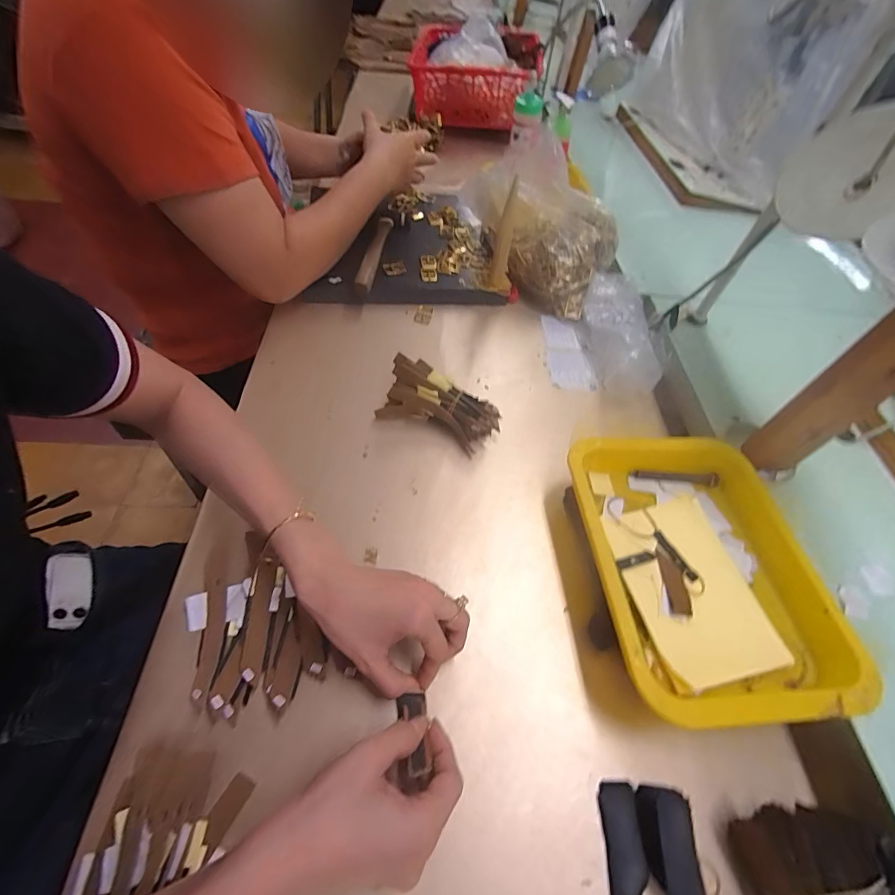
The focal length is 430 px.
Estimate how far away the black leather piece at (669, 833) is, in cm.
29.6
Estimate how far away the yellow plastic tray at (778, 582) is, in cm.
40.1
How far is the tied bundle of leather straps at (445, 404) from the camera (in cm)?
50.7
